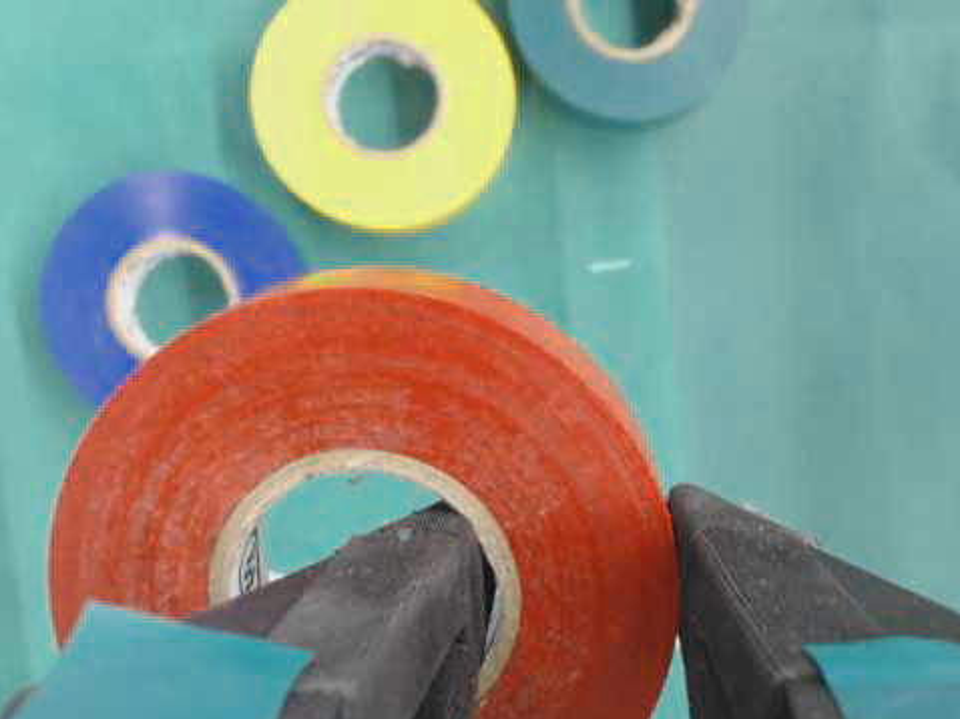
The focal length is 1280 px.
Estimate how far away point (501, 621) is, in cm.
14.9
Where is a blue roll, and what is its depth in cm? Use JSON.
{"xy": [623, 85], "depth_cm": 37.7}
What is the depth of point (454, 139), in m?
0.375
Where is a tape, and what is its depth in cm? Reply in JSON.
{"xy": [418, 185], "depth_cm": 37.5}
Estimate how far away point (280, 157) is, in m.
0.372
